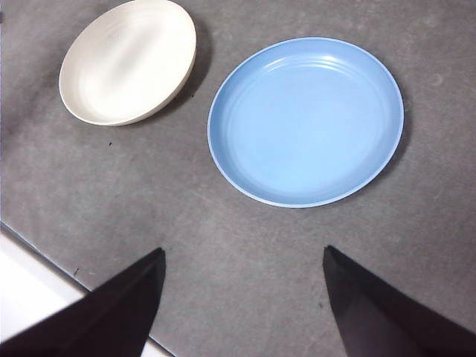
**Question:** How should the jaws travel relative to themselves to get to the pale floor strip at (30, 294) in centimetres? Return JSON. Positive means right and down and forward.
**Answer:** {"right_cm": -24.4, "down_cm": 19.0, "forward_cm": 20.5}

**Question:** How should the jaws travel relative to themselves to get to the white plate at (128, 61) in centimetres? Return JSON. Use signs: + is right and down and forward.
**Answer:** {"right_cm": -16.1, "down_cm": -5.3, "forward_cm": 39.3}

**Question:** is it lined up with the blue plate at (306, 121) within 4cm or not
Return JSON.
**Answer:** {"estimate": false}

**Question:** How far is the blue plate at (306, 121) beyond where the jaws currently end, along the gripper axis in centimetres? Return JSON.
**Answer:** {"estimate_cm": 26.2}

